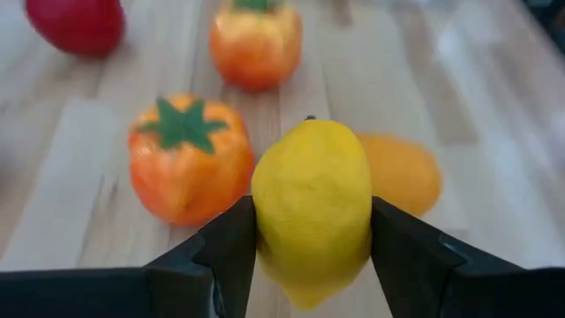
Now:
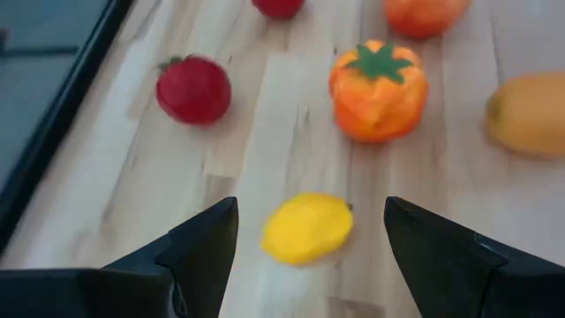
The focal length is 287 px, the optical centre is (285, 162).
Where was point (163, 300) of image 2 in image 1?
on the gripper
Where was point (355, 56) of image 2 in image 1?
[155, 117]
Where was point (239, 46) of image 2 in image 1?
[23, 88]
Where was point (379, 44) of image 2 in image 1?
[187, 101]
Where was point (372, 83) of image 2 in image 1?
[174, 153]
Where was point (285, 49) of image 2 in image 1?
[93, 94]
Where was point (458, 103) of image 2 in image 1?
hidden
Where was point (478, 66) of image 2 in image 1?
hidden
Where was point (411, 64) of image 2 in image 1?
[228, 127]
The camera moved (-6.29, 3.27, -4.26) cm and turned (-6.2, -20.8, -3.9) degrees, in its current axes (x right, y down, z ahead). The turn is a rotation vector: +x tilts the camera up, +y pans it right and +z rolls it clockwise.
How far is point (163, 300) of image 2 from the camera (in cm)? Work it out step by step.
In image 1: it moves with the camera, so can't triangulate
Estimated depth ≈ 5.5 cm
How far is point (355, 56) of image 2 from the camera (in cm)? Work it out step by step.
In image 1: (155, 117)
Lens distortion: small
Corrected for the turn = (155, 117) rotated by (6.2, 20.8, 3.9) degrees = (270, 85)
Disparity in x = 270 - 355 = -85 px
Pixels from centre = 270 - 285 = -15 px
Depth = (focal length × move right - pixels from centre × move ahead) / disparity = (287 × (-6.29) - (-15) × (-4.26)) / (-85) = (-1805.23 - 63.9) / (-85) = -1869.13 / (-85) = 22.0 cm
